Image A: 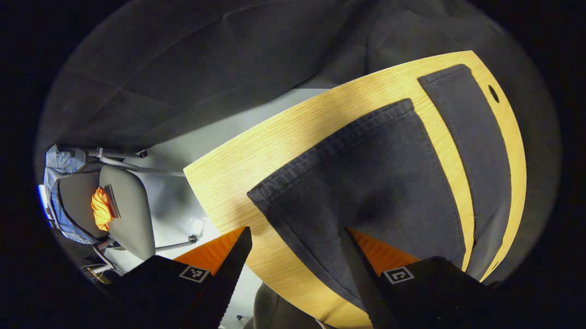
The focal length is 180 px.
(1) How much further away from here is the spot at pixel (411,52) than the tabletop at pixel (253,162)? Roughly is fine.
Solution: Close to 27 centimetres.
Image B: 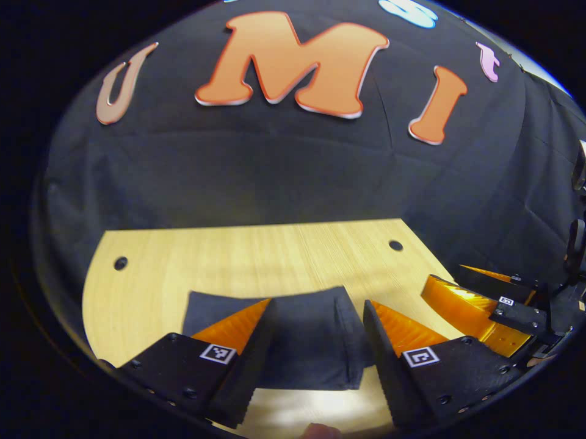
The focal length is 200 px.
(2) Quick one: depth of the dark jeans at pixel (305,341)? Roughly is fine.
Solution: It's about 25 centimetres away.
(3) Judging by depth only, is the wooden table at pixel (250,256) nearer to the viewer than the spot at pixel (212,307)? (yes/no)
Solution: no
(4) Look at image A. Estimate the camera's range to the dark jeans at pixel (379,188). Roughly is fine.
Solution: Its depth is about 16 centimetres.
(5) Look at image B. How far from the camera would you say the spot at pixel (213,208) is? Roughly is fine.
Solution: I'd estimate 43 centimetres.
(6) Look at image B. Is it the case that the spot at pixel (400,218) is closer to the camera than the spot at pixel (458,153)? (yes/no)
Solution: no
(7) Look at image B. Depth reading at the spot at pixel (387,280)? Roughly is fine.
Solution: Roughly 38 centimetres.
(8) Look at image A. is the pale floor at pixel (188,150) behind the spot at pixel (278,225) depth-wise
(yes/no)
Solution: yes
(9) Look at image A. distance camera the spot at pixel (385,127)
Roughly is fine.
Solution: About 16 centimetres.
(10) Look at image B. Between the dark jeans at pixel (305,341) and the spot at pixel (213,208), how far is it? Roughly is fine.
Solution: Close to 37 centimetres.
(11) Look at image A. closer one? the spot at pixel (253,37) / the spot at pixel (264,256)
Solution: The spot at pixel (264,256), by the look of it.
